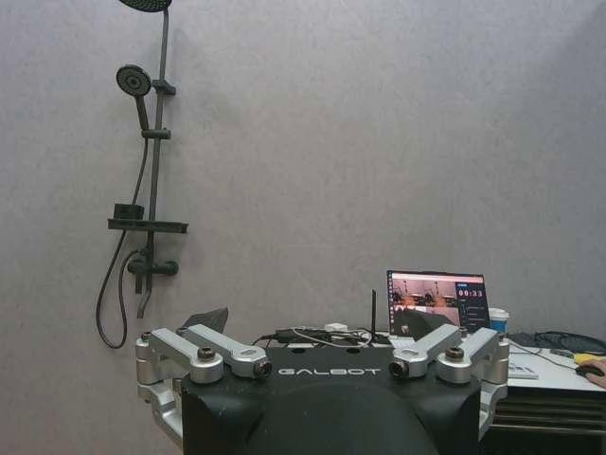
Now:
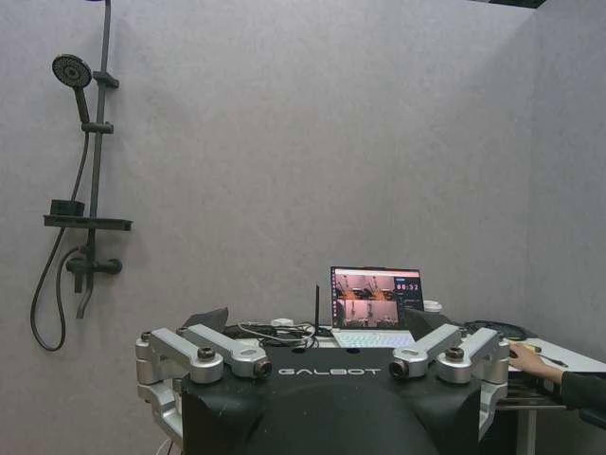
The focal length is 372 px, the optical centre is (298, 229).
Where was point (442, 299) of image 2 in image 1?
[510, 307]
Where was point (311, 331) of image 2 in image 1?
[368, 337]
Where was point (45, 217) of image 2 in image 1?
[109, 220]
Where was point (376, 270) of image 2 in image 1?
[436, 275]
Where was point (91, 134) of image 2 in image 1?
[150, 140]
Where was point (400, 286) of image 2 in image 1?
[462, 292]
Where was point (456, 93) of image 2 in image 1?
[523, 84]
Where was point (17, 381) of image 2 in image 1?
[85, 375]
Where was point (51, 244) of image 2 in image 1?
[114, 246]
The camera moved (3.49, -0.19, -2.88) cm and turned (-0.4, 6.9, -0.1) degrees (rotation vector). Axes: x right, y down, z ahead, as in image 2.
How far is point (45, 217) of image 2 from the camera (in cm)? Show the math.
In image 1: (109, 220)
Lens distortion: small
Without the rotation = (109, 220) rotated by (0.4, -6.9, 0.1) degrees = (49, 216)
Shift in x = 49 − 45 = 4 px, too small to triangulate
Depth ≈ 130.6 cm
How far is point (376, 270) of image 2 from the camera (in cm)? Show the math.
In image 1: (436, 275)
Lens distortion: small
Without the rotation = (436, 275) rotated by (0.4, -6.9, 0.1) degrees = (387, 271)
Shift in x = 387 − 376 = 11 px
Pixels from centre = 387 − 298 = 89 px
Depth = (focal length × move right − pixels from centre × move ahead) ÷ shift = (372 × 3.49 − 89 × (-2.88)) ÷ 11 = (1298.28 − (-256.32)) ÷ 11 = 1554.6 ÷ 11 = 141.3 cm
